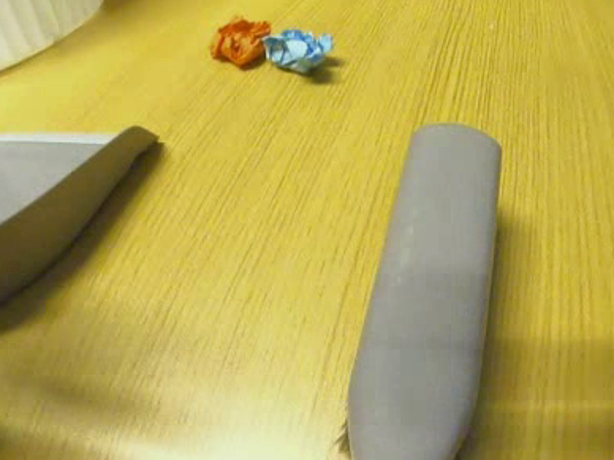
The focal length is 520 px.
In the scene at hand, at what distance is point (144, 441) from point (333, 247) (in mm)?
121

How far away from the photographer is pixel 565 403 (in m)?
0.161

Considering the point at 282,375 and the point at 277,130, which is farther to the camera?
the point at 277,130

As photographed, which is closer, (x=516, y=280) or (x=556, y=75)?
(x=516, y=280)

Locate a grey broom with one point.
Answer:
[423, 286]

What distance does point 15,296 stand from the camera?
0.232m

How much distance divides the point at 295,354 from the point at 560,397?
10.4 centimetres

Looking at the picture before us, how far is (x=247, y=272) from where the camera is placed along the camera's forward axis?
0.220 meters

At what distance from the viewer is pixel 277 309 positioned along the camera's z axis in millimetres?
206

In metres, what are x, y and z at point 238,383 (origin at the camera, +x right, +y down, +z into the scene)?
(-0.028, 0.065, 0.186)

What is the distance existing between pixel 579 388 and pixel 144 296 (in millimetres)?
187

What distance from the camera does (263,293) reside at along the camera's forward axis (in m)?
0.212

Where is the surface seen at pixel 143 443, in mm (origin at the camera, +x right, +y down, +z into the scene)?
(-66, 88, 174)

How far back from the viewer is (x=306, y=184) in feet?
0.825

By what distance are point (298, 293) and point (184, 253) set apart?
0.060 m

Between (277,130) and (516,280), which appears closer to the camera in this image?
(516,280)

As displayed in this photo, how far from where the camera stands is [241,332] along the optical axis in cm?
20.1

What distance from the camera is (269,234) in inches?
9.17
